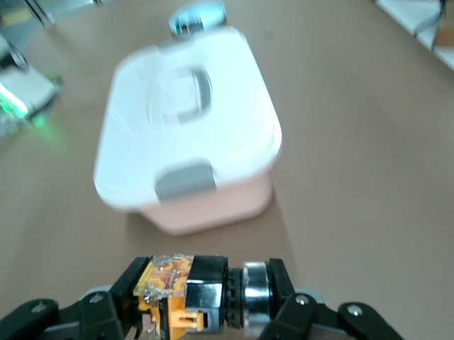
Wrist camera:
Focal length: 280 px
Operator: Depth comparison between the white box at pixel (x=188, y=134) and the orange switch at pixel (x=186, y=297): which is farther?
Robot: the white box
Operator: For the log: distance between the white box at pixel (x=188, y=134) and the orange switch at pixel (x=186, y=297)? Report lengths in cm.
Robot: about 24.4 cm
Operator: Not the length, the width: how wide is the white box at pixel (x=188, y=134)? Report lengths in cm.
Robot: about 22.9 cm
